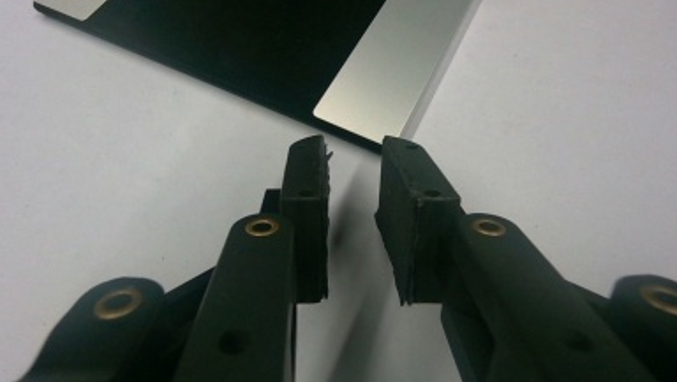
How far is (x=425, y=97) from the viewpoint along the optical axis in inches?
5.24

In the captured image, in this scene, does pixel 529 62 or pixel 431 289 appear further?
pixel 529 62

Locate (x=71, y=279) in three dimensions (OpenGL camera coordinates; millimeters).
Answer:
(-76, -25, -107)

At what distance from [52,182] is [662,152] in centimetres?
19.5

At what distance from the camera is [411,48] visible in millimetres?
143

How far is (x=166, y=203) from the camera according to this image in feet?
0.383

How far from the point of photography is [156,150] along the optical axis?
0.125 meters

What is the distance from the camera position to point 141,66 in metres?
0.142

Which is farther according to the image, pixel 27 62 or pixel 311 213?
pixel 27 62

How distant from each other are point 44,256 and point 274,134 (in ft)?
0.253

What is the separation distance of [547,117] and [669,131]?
38mm

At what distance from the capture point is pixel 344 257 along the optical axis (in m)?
0.109

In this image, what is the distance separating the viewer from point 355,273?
4.21 inches

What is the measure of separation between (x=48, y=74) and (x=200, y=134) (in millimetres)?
69

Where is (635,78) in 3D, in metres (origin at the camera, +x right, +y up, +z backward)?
(0.105, 0.040, -0.136)

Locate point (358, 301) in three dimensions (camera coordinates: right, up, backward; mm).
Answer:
(5, -30, -103)

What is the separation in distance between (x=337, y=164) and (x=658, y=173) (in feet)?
0.326

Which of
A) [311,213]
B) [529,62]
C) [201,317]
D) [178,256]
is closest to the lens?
[201,317]

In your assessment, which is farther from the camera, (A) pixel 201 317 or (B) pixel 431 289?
(B) pixel 431 289

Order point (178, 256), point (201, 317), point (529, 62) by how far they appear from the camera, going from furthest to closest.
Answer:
point (529, 62)
point (178, 256)
point (201, 317)

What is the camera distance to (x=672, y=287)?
6.2 cm

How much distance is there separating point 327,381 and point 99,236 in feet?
0.256

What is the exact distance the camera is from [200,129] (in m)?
0.129
